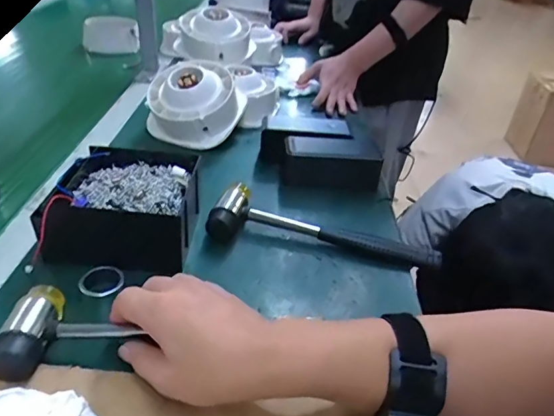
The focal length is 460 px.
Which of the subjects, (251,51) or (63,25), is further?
(63,25)

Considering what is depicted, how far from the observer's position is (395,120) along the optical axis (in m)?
1.010

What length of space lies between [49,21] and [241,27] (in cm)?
145.9

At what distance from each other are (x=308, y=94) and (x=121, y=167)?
482mm

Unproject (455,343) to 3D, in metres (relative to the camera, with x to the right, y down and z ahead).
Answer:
(0.124, 0.094, 0.318)

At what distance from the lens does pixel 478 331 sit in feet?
1.031

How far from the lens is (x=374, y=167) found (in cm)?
60.6

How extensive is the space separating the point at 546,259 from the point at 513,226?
7.4 cm

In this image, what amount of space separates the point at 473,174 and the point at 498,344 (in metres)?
0.676

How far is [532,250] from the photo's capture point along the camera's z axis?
65.0cm

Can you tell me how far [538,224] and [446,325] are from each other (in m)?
0.398

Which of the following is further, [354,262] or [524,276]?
[524,276]

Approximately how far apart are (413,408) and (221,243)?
10.46 inches

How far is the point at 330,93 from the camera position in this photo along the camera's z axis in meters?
0.888

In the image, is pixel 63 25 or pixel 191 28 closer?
pixel 191 28

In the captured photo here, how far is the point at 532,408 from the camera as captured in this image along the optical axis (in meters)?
0.294

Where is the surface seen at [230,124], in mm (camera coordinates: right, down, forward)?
(-70, -125, 697)

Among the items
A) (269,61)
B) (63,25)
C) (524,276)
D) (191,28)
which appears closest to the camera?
(524,276)

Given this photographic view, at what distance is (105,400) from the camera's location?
1.099 ft

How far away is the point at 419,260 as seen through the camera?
19.67 inches

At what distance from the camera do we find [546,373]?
28.9 centimetres

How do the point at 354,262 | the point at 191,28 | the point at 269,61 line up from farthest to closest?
the point at 269,61
the point at 191,28
the point at 354,262

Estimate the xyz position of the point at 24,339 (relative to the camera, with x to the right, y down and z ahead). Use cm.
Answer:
(-18.4, 9.6, 33.9)
